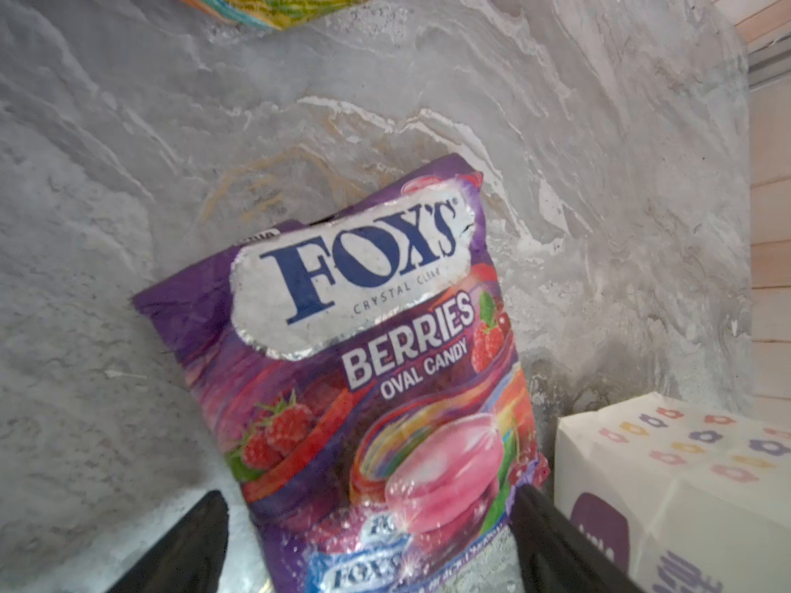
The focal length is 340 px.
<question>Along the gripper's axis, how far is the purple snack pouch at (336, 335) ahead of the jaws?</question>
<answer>0.7 inches.</answer>
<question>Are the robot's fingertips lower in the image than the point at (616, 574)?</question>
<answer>No.</answer>
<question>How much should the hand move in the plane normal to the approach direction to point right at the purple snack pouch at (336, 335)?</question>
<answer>Left: 0.4 inches, up: 1.6 inches.</answer>
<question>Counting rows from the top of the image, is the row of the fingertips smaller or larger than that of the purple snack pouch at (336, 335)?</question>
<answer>Larger.</answer>
